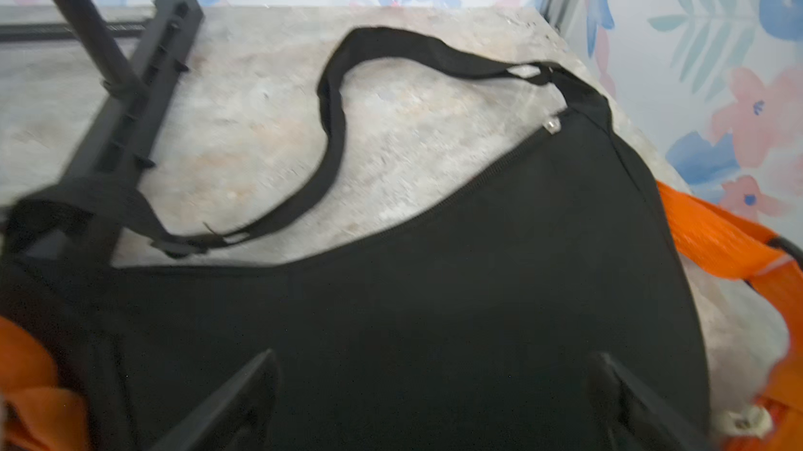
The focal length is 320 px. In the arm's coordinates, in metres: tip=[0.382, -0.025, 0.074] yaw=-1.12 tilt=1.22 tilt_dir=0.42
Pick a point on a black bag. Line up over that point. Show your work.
Black bag: at (433, 332)
Where the gripper would land: (429, 406)
Error right in the picture ≈ 0.001 m
Error up in the picture ≈ 0.026 m
Picture right, in the arm's axes = (cos(yaw), sin(yaw)) = (cos(-1.12), sin(-1.12)) = (0.436, -0.900)
Picture up, in the arm's axes = (-sin(yaw), cos(yaw)) = (0.900, 0.436)
Move = error right * picture right + error up * picture up = 0.001 * (0.436, -0.900) + 0.026 * (0.900, 0.436) = (0.024, 0.010) m
Target = tip + move = (0.382, -0.025) + (0.024, 0.010) = (0.406, -0.015) m
Distance to move = sqrt(0.024^2 + 0.010^2) = 0.026 m
Lined up before moving (within 0.02 m)? 0.026 >= 0.02, so no
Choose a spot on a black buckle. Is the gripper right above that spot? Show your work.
Black buckle: at (777, 242)
Where the gripper would land: (429, 406)
Error right in the picture ≈ 0.165 m
Error up in the picture ≈ 0.062 m
Picture right, in the arm's axes = (cos(yaw), sin(yaw)) = (cos(-1.12), sin(-1.12)) = (0.436, -0.900)
Picture up, in the arm's axes = (-sin(yaw), cos(yaw)) = (0.900, 0.436)
Move = error right * picture right + error up * picture up = 0.165 * (0.436, -0.900) + 0.062 * (0.900, 0.436) = (0.128, -0.121) m
Target = tip + move = (0.382, -0.025) + (0.128, -0.121) = (0.510, -0.146) m
Distance to move = sqrt(0.128^2 + (-0.121)^2) = 0.176 m
Lined up (within 0.02 m)? 0.176 >= 0.02, so no
